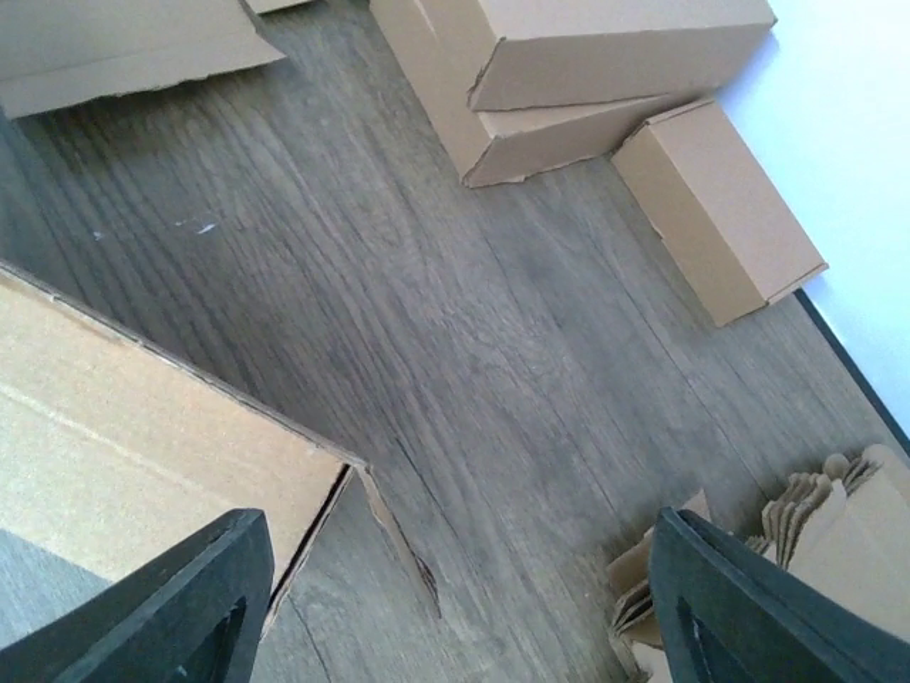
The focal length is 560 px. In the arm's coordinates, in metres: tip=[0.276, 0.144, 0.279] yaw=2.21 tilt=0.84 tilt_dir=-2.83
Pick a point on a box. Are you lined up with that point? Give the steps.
Box: at (713, 205)
Spot straight below the gripper: (310, 538)
Gap right in the picture: about 0.292 m
Gap up in the picture: about 0.260 m
Picture right, in the arm's axes = (cos(yaw), sin(yaw)) = (cos(2.21), sin(2.21)) = (-0.597, 0.803)
Picture up, in the arm's axes = (-sin(yaw), cos(yaw)) = (-0.803, -0.597)
Move = gap right * picture right + gap up * picture up = 0.292 * (-0.597, 0.803) + 0.260 * (-0.803, -0.597) = (-0.383, 0.079) m
New position = tip + move = (0.276, 0.144) + (-0.383, 0.079) = (-0.107, 0.223) m
Length of the move = sqrt((-0.383)^2 + 0.079^2) = 0.391 m
Lined up (within 0.02 m)? 0.391 >= 0.02, so no
